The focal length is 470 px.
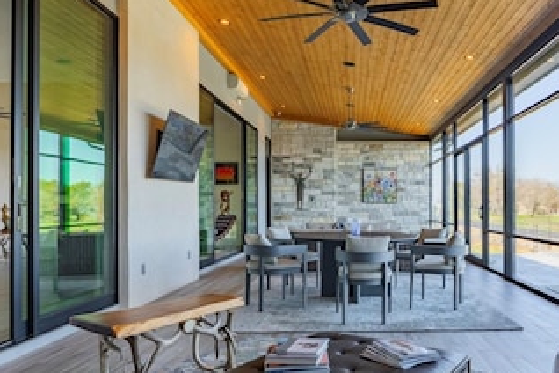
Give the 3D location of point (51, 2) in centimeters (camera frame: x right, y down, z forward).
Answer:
(-171, -143, 402)

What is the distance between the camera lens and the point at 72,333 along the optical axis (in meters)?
4.14

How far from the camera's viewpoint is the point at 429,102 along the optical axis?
29.4ft

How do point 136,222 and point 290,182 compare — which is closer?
point 136,222

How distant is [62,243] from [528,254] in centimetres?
538

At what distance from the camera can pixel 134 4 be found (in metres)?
4.96

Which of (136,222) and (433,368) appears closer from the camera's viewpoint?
(433,368)

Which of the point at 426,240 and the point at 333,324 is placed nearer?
the point at 333,324

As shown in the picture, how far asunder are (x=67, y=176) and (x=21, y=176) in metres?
0.56

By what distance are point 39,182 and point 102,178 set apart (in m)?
0.87

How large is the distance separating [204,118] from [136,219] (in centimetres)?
311

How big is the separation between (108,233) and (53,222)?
71cm

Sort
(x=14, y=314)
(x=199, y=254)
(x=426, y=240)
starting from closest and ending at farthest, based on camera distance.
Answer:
1. (x=14, y=314)
2. (x=426, y=240)
3. (x=199, y=254)

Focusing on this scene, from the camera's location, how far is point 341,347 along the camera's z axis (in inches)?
89.6

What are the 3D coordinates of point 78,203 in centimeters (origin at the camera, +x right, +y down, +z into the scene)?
(-169, 15, 442)

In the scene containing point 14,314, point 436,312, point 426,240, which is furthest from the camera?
point 426,240

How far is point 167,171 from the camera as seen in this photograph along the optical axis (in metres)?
5.50

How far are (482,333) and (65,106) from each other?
13.2 ft

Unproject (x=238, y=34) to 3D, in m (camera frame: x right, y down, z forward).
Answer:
(-0.48, -2.02, 6.44)

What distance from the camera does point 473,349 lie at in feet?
11.1

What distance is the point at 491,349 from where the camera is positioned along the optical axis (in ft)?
11.0

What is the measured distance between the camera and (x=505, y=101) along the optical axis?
6.35 meters

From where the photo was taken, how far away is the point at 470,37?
218 inches
